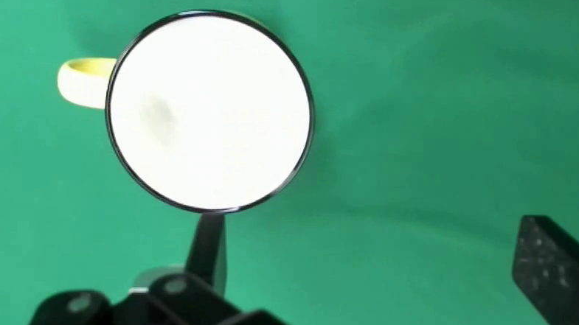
Q: What's the depth of the mug in this frame?
A: 0.255 meters
Q: How far should the jaws open to grab the mug?
A: 0.096 meters
